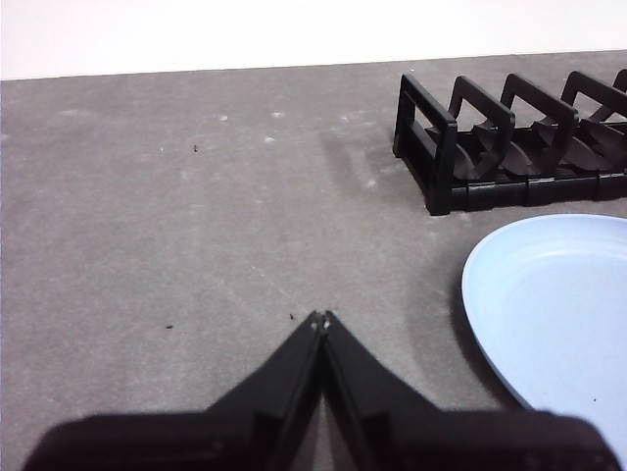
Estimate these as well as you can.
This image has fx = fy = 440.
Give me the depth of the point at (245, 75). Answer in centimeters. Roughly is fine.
64 cm
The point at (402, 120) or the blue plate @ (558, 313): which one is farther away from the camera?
The point at (402, 120)
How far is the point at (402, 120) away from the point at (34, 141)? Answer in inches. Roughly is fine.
15 in
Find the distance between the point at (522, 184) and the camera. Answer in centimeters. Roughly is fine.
36 cm
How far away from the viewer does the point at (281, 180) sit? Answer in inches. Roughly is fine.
16 in
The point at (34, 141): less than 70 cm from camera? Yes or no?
Yes
